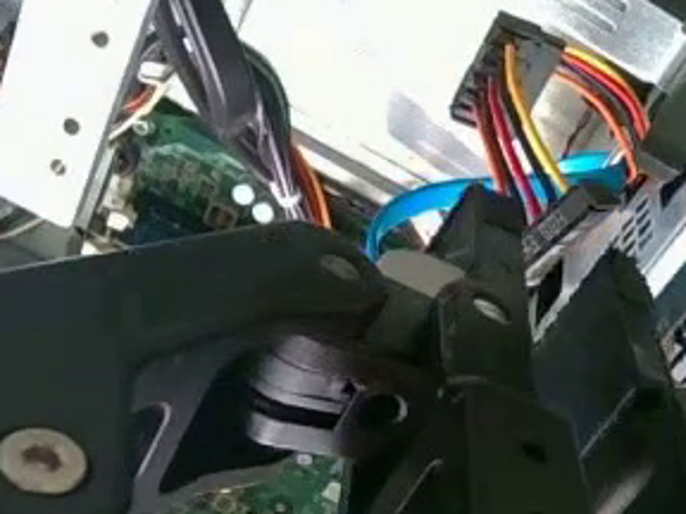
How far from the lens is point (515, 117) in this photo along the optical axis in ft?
0.62

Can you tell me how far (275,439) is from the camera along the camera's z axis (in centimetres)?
11.2

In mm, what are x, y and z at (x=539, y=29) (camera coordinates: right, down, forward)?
(39, -45, 186)

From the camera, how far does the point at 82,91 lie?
19.3 centimetres

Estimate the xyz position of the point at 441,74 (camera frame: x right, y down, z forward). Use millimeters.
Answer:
(36, -65, 345)

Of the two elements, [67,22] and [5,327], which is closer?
[5,327]

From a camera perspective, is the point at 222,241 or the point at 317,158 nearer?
the point at 222,241

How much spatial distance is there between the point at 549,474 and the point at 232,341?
35 mm

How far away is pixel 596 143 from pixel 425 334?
8.20 inches

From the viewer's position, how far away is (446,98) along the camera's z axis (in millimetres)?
348

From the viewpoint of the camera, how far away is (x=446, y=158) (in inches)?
14.13

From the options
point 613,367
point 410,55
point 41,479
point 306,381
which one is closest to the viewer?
point 41,479

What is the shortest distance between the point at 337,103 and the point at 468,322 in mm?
252

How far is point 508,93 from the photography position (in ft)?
0.62

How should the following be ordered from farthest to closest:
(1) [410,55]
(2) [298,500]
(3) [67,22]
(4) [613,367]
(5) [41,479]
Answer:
(2) [298,500], (1) [410,55], (3) [67,22], (4) [613,367], (5) [41,479]

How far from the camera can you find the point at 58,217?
208 mm

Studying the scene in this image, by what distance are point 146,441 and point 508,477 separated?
0.119ft

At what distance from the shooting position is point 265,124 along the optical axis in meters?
0.28

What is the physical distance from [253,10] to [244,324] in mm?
270

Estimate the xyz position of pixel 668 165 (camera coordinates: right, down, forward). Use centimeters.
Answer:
(5.8, -1.6, 16.3)

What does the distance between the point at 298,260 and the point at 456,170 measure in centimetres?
25.6

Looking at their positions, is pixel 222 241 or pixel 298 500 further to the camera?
pixel 298 500

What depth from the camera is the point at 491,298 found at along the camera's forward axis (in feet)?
0.41
